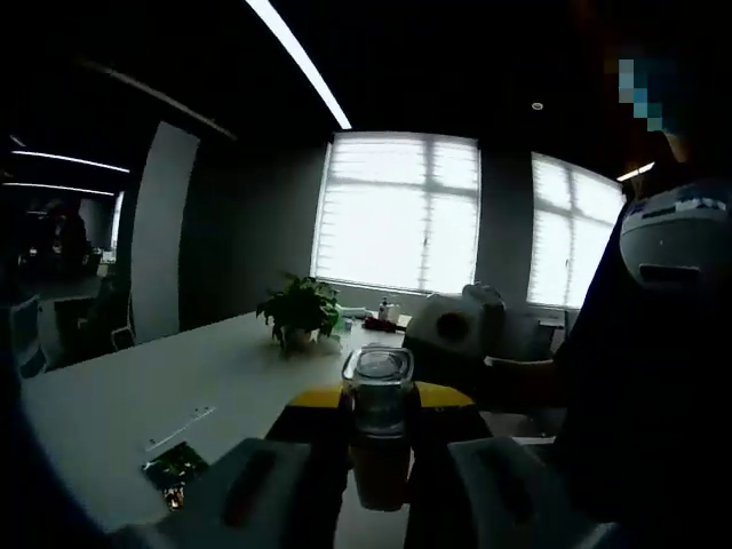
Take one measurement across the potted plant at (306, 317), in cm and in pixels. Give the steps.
Physical span: about 30.6 cm
Endpoints: (279, 292), (326, 335)
Apparent span = sqrt((326 - 279)^2 + (335 - 292)^2) = 64 px
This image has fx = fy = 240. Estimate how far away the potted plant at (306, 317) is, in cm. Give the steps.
Depth = focal length * physical span / apparent span = 240 * 30.6 / 64 = 114.8 cm
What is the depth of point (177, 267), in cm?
228.6
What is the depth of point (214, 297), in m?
2.657
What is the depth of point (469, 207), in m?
2.344
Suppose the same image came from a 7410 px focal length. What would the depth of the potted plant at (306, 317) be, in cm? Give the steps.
Depth = focal length * physical span / apparent span = 7410 * 30.6 / 64 = 3542.9 cm
